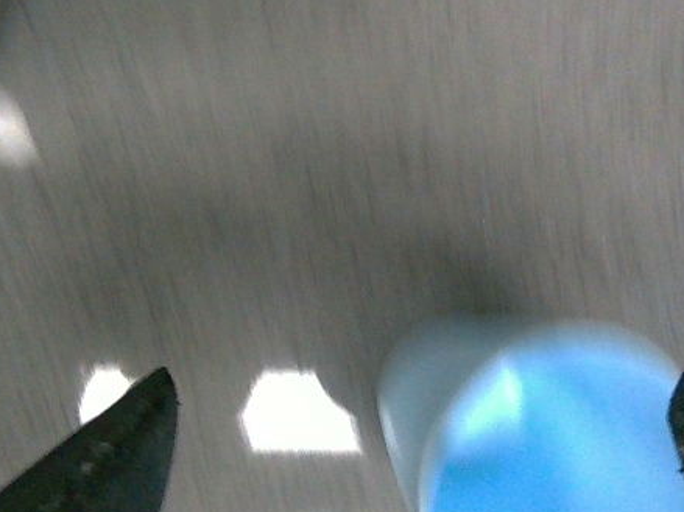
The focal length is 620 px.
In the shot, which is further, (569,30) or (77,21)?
(569,30)

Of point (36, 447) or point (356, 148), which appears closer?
point (36, 447)

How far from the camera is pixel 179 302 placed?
8.45 inches

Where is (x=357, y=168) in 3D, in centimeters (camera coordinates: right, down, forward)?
(0.6, -3.2, 23.3)

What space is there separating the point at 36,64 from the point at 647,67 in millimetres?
236

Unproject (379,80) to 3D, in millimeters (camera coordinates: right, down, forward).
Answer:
(14, -67, 240)

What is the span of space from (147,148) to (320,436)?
117 mm

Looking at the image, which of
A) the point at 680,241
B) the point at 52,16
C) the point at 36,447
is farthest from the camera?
the point at 680,241

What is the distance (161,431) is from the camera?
93mm

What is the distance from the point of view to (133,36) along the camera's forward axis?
225 mm

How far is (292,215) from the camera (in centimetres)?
22.6

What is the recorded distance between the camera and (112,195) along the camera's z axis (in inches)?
8.52

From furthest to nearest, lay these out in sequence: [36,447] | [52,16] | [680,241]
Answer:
[680,241], [52,16], [36,447]

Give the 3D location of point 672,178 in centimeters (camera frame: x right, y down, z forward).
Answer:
(13.4, -3.2, 24.9)

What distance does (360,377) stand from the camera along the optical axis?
218 millimetres

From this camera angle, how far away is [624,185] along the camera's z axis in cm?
24.6

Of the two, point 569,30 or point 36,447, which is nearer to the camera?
point 36,447

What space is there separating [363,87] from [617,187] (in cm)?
10.8

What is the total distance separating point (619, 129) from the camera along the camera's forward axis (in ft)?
0.82

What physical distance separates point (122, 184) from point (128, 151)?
0.01 meters

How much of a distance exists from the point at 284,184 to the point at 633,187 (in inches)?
5.46

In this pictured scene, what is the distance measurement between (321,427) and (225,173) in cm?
9.6

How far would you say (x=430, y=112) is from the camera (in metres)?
0.24
